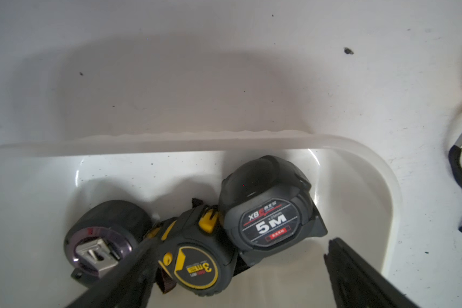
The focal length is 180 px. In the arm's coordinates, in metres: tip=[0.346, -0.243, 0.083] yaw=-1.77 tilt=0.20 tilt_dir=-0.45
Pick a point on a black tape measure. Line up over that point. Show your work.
Black tape measure: at (270, 216)
Where the gripper would land: (241, 213)
Offset right in the picture ~ 0.019 m
Offset up in the picture ~ -0.002 m
Picture right, in the arm's axes = (cos(yaw), sin(yaw)) = (cos(-1.77), sin(-1.77)) = (-0.198, -0.980)
Picture up, in the arm's axes = (-sin(yaw), cos(yaw)) = (0.980, -0.198)
Move = offset right * picture right + offset up * picture up = 0.019 * (-0.198, -0.980) + (-0.002) * (0.980, -0.198) = (-0.006, -0.018) m
New position = tip + move = (0.346, -0.243) + (-0.006, -0.018) = (0.340, -0.261) m
Length of the move = sqrt((-0.006)**2 + (-0.018)**2) = 0.019 m
Lined up to begin with (within 0.02 m)? 0.019 < 0.02, so yes
